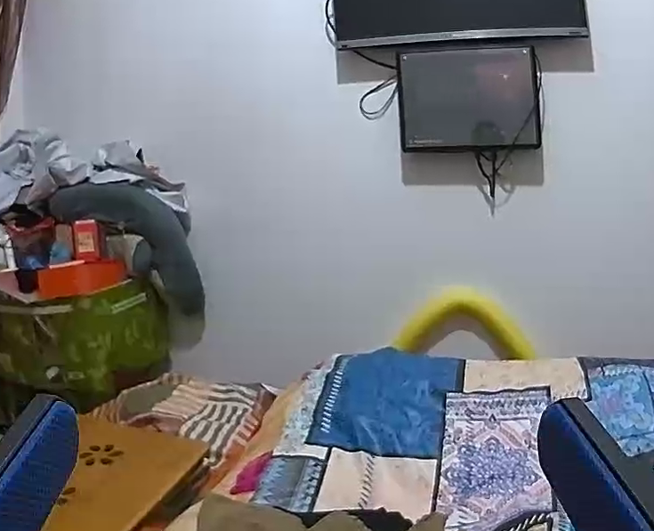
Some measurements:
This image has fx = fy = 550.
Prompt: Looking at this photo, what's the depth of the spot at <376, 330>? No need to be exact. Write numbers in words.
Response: One hundred sixty-nine centimetres.

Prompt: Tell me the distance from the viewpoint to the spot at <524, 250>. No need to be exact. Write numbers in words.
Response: One hundred fifty-one centimetres.

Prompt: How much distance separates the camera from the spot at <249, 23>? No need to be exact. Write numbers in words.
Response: One hundred sixty-two centimetres.

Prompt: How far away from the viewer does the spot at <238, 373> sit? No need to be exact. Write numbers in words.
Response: One hundred eighty-six centimetres.

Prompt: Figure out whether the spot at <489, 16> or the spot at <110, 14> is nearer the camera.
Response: The spot at <489, 16>.

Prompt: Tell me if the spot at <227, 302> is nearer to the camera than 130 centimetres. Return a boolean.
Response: False

